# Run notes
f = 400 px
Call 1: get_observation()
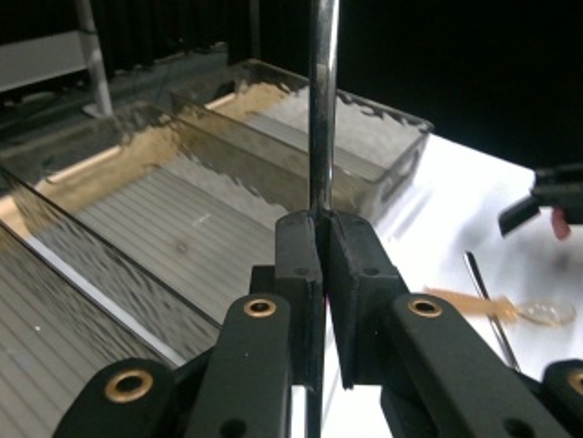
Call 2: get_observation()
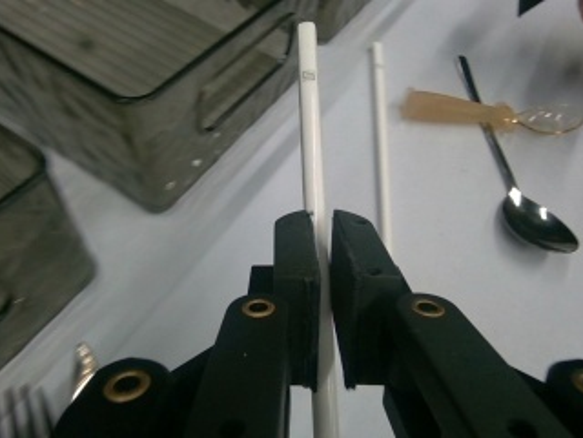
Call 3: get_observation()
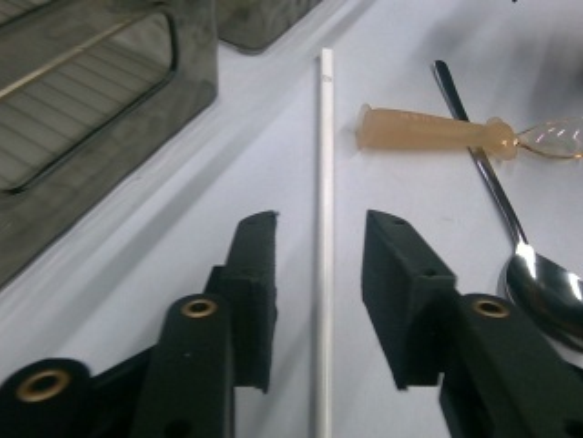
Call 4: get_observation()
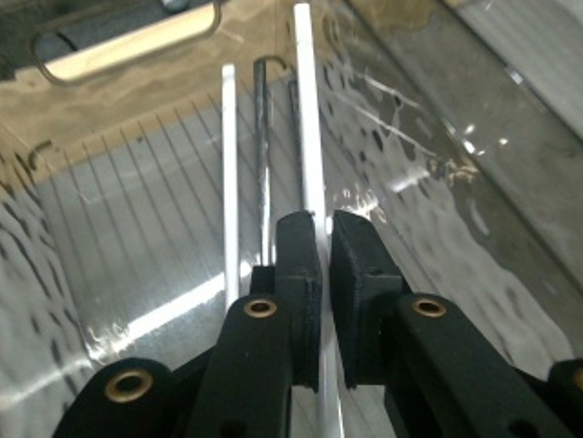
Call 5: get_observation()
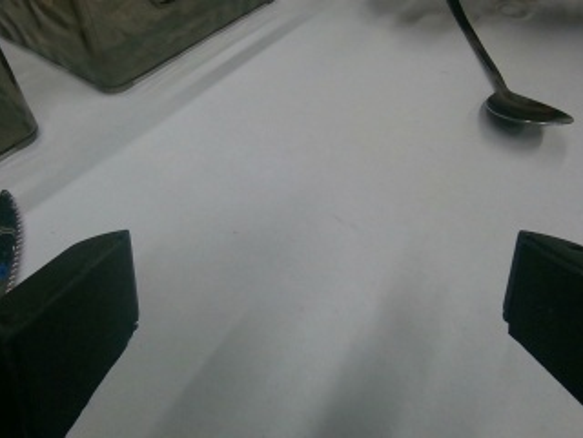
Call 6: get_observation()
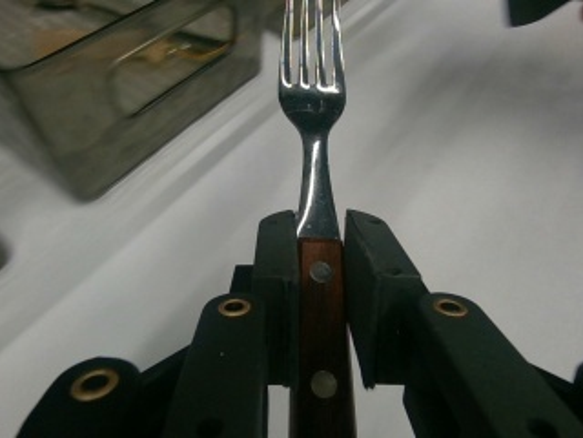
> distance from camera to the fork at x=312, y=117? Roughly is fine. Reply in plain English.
The distance between the lens and the fork at x=312, y=117 is 13 centimetres.
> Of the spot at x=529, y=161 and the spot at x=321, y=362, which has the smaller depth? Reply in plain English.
The nearer to the camera, of the spot at x=529, y=161 and the spot at x=321, y=362, is the spot at x=321, y=362.
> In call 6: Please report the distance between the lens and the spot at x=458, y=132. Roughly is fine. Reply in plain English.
The distance from the camera to the spot at x=458, y=132 is 25 centimetres.
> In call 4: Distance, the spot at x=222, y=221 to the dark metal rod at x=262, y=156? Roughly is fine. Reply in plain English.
The segment joining the spot at x=222, y=221 and the dark metal rod at x=262, y=156 has a length of 4 centimetres.
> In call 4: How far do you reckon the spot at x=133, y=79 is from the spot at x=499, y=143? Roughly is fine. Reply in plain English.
Between the spot at x=133, y=79 and the spot at x=499, y=143, the distance is 20 centimetres.
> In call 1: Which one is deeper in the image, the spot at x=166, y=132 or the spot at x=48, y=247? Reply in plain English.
Between the spot at x=166, y=132 and the spot at x=48, y=247, the one that lies farther from the camera is the spot at x=166, y=132.
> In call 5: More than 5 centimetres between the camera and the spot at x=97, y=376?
Yep.
